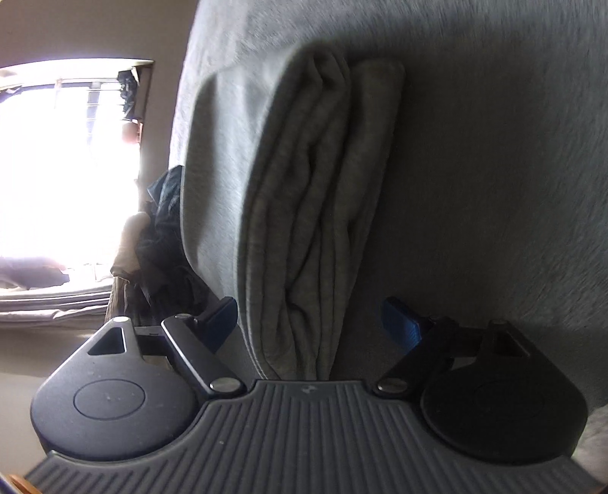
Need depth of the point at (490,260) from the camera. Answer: 0.108 meters
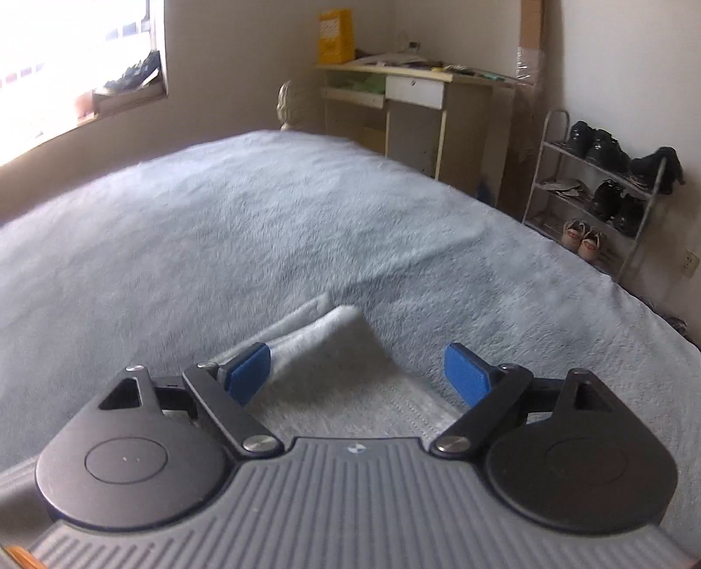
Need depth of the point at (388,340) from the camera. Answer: 0.259 meters
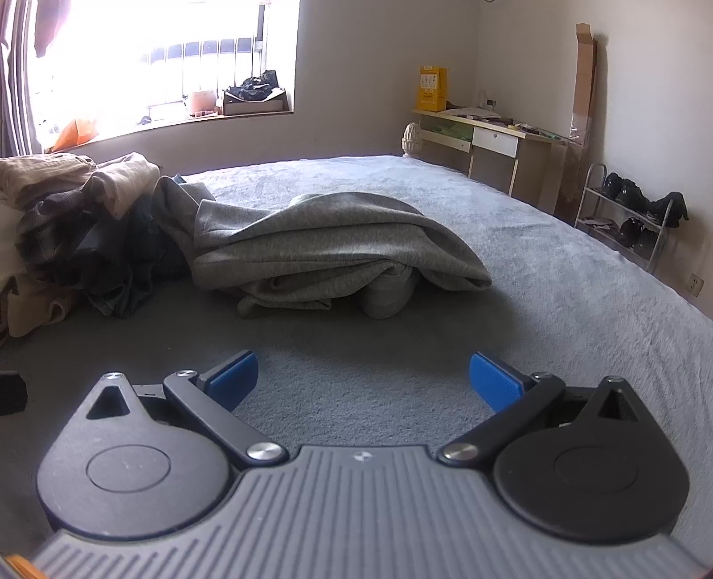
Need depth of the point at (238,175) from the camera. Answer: 0.843 meters
